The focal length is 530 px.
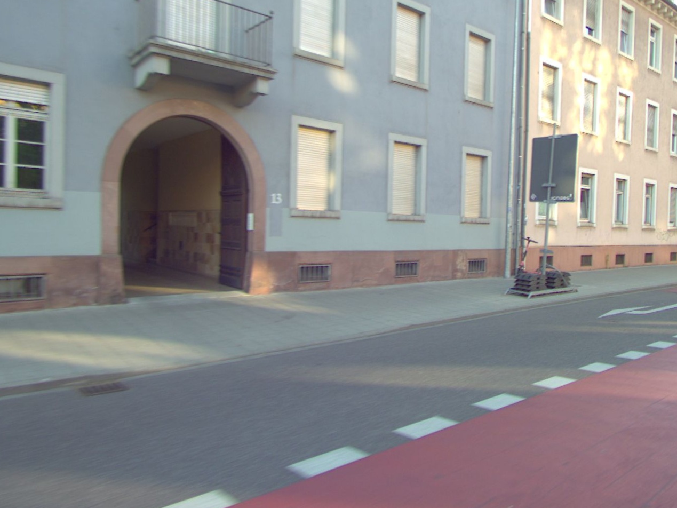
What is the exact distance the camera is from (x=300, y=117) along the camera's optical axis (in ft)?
37.9

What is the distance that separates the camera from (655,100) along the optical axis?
895 inches

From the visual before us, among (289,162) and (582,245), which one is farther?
(582,245)

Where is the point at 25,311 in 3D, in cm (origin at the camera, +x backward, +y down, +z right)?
(-855, 86, -491)

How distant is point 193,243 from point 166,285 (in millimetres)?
2596

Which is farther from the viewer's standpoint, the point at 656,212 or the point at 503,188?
the point at 656,212

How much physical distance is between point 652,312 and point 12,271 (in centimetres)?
1147

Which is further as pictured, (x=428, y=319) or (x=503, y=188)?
(x=503, y=188)

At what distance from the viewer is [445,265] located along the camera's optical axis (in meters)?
14.7

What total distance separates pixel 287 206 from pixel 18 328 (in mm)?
5491

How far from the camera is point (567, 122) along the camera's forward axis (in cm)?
1843

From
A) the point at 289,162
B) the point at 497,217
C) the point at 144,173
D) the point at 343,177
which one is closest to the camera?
the point at 289,162

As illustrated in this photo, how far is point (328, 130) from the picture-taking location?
12223mm

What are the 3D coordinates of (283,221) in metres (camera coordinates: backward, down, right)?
(-11.46, -0.68, -1.19)

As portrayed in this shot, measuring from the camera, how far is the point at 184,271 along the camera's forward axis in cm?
1444

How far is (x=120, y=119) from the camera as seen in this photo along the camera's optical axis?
9306mm

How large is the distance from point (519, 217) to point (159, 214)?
11131mm

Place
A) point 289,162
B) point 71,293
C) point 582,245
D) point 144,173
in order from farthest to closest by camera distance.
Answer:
point 582,245 > point 144,173 > point 289,162 > point 71,293

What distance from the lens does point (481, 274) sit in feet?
51.7

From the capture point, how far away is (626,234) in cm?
2162

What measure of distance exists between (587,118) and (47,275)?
18552 mm

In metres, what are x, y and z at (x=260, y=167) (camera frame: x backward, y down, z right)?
(-11.02, -1.73, -1.63)

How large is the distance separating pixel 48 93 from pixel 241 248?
4455 millimetres
